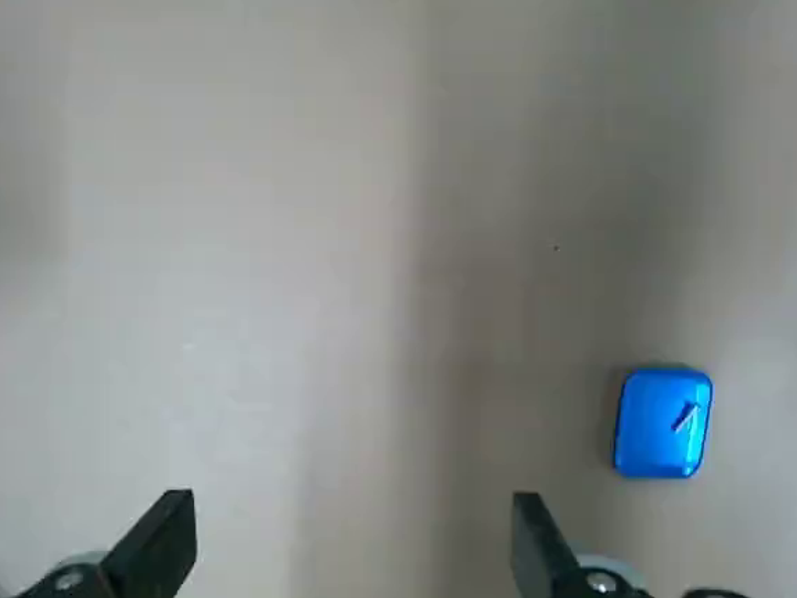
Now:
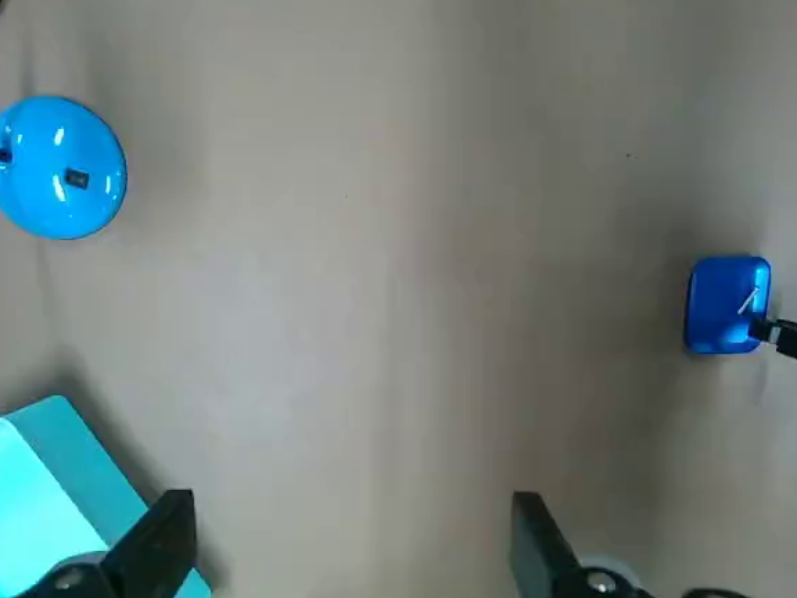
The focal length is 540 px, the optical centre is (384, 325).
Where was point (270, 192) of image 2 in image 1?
[140, 263]
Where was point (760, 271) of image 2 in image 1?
[701, 388]
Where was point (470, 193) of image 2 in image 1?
[374, 277]
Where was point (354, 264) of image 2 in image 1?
[236, 350]
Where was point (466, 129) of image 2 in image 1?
[372, 205]
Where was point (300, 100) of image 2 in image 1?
[178, 160]
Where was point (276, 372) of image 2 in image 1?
[140, 469]
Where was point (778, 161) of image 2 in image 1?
[725, 262]
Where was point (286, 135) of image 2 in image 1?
[161, 199]
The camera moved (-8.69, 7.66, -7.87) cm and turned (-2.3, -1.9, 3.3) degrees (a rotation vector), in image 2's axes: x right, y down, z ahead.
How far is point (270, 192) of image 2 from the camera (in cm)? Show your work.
Match in image 1: (140, 263)
Lens distortion: small
Without the rotation = (140, 263) rotated by (2.3, 1.9, -3.3) degrees = (156, 256)
Shift in x = 156 - 270 = -114 px
Pixels from centre = 156 - 384 = -228 px
Depth = (focal length * move right - pixels from centre * move ahead) / shift = (540 * (-8.69) - (-228) * (-7.87)) / (-114) = (-4692.6 - 1794.36) / (-114) = -6486.96 / (-114) = 56.9 cm
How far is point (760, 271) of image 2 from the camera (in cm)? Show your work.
Match in image 1: (701, 388)
Lens distortion: small
Without the rotation = (701, 388) rotated by (2.3, 1.9, -3.3) degrees = (727, 348)
Shift in y = 348 - 271 = 77 px
Pixels from centre = 348 - 325 = 23 px
Depth = (focal length * move down - pixels from centre * move ahead) / shift = (540 * 7.66 - 23 * (-7.87)) / 77 = (4136.4 - (-181.01)) / 77 = 4317.41 / 77 = 56.1 cm
